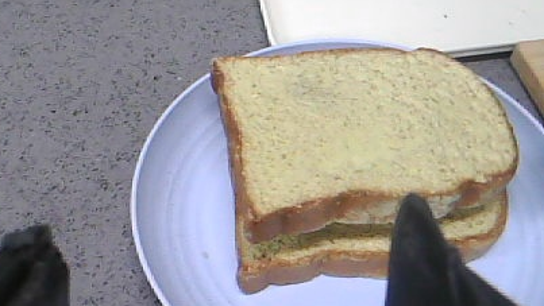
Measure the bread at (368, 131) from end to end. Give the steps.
Physical size: about 14.4 cm
Opposite edges: (230, 151), (506, 113)
Size in the image = sqrt((506 - 230)^2 + (151 - 113)^2) = 279 px
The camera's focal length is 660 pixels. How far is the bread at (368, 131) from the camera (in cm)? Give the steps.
Distance = focal length * physical size / size in the image = 660 * 14.4 / 279 = 34.1 cm
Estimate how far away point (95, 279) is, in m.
0.336
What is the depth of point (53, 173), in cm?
38.4
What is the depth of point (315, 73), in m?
0.351
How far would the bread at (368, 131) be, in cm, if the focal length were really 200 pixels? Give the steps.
Distance = focal length * physical size / size in the image = 200 * 14.4 / 279 = 10.3 cm
